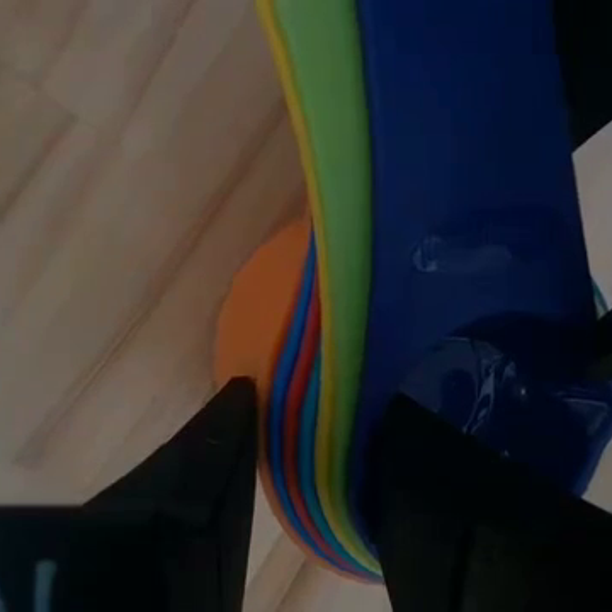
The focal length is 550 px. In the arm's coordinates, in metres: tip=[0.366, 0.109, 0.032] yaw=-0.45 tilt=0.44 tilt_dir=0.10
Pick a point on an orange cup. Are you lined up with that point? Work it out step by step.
Orange cup: pixel (252, 315)
Going straight down, the gripper lands at: (238, 361)
Gap right in the picture ≈ -0.007 m (measured parallel to the ground, though from here the point appears right of the landing spot)
Gap up in the picture ≈ 0.017 m
Picture right, in the arm's axes = (cos(yaw), sin(yaw)) = (cos(-0.45), sin(-0.45)) = (0.900, -0.435)
Picture up, in the arm's axes = (-sin(yaw), cos(yaw)) = (0.435, 0.900)
Move = gap right × picture right + gap up × picture up = -0.007 × (0.900, -0.435) + 0.017 × (0.435, 0.900) = (0.001, 0.018) m
Goal = tip + move = (0.366, 0.109) + (0.001, 0.018) = (0.367, 0.127) m
Length of the move = √(0.001² + 0.018²) = 0.018 m
Lined up (within 0.02 m)? 0.018 < 0.02, so yes
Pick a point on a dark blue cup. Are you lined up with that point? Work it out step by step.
Dark blue cup: pixel (463, 203)
Going straight down, the gripper lands at: (238, 361)
Gap right in the picture ≈ 0.011 m
Gap up in the picture ≈ 0.037 m
Picture right, in the arm's axes = (cos(yaw), sin(yaw)) = (cos(-0.45), sin(-0.45)) = (0.900, -0.435)
Picture up, in the arm's axes = (-sin(yaw), cos(yaw)) = (0.435, 0.900)
Move = gap right × picture right + gap up × picture up = 0.011 × (0.900, -0.435) + 0.037 × (0.435, 0.900) = (0.026, 0.029) m
Goal = tip + move = (0.366, 0.109) + (0.026, 0.029) = (0.392, 0.138) m
Length of the move = √(0.026² + 0.029²) = 0.039 m
Lined up (within 0.02 m)? 0.039 ≥ 0.02, so no
